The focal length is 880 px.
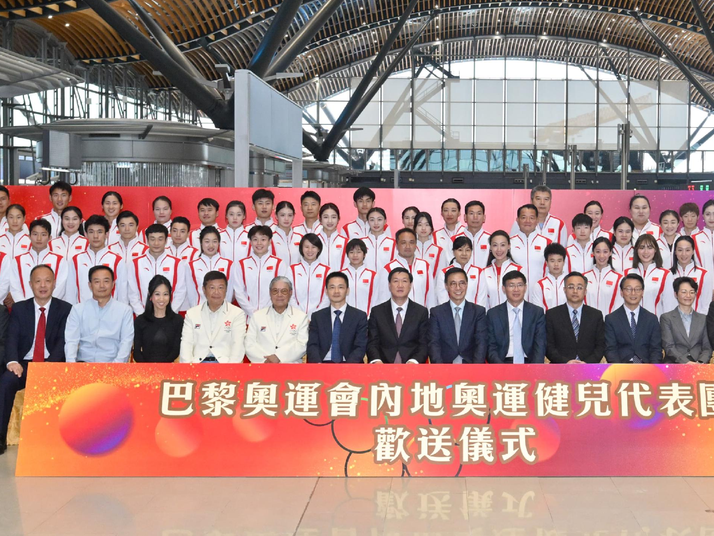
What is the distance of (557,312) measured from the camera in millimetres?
6820

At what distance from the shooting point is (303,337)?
6784mm

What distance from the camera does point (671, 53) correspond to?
35018 millimetres

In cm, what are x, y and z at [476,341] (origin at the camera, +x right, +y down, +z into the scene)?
(94, 58, 686)

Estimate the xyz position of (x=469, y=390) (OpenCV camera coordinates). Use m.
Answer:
(0.73, 0.79, 5.70)

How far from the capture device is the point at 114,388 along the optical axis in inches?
232

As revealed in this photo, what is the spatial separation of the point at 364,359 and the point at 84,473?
2162 mm

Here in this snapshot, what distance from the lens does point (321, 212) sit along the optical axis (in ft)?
28.1

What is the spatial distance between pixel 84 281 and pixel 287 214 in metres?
1.92

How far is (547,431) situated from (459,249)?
2.18 metres

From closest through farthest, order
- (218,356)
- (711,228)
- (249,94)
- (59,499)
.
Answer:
(59,499)
(218,356)
(711,228)
(249,94)

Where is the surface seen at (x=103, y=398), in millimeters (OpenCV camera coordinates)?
(-1589, 829, 5892)

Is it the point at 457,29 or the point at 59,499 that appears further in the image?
the point at 457,29

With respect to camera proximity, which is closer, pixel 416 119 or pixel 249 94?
pixel 249 94

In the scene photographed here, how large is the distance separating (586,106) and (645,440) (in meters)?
36.3

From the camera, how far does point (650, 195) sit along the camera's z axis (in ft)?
29.6

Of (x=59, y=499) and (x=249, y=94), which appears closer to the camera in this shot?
(x=59, y=499)

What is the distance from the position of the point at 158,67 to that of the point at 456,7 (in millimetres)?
17267

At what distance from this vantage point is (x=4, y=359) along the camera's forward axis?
698 cm

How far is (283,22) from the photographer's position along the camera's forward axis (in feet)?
63.0

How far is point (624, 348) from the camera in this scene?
6642 mm

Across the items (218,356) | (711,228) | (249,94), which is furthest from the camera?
(249,94)

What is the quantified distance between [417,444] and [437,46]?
35374 mm
